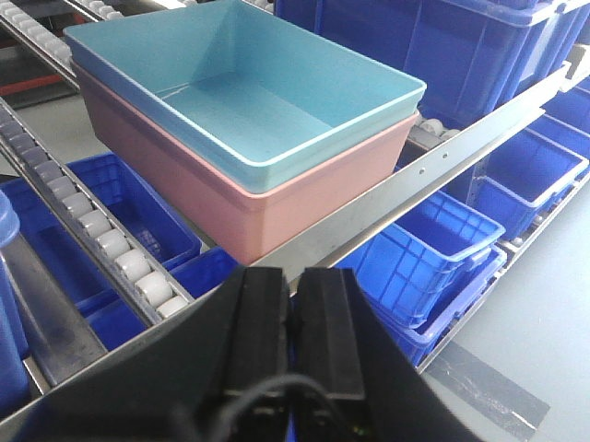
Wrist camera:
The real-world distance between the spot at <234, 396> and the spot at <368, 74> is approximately forty-five centimetres.
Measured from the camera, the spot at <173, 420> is six centimetres away.
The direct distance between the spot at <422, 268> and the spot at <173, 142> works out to fifty-seven centimetres.
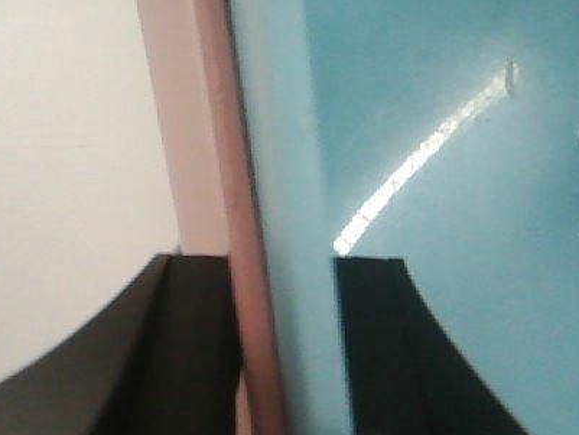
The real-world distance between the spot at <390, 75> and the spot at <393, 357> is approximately thirteen centimetres.
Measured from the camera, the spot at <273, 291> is nine centimetres away.
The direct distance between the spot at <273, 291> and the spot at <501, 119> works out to fourteen centimetres.
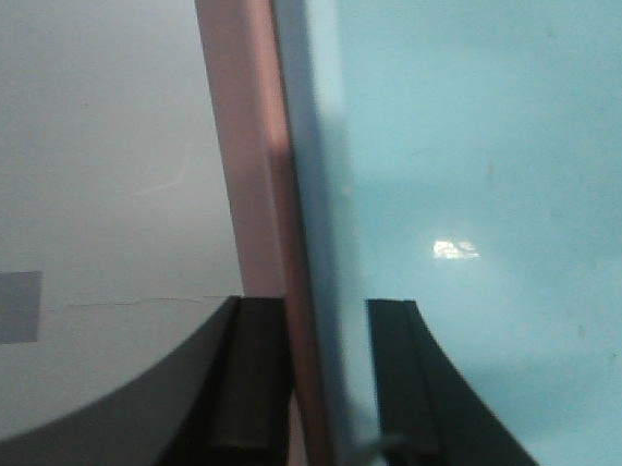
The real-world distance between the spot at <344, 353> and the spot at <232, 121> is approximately eight centimetres.
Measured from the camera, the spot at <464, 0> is seventeen centimetres away.
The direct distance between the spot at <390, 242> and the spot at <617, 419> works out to ten centimetres.
